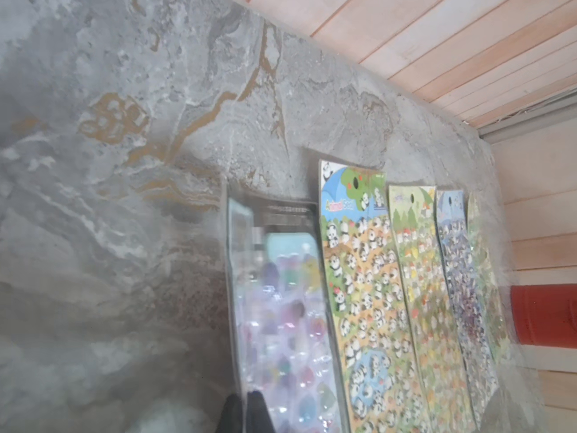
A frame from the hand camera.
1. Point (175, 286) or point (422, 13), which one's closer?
It looks like point (175, 286) is nearer.
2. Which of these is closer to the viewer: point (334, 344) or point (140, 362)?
Point (140, 362) is closer to the camera.
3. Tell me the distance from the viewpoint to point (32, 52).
8.4 centimetres, roughly.
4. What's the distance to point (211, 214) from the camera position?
About 12.2 centimetres.
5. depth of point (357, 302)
18.9 centimetres or so.
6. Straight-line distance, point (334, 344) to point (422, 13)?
Somewhere around 25.3 centimetres.
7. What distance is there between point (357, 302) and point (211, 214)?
11.2 centimetres or so.
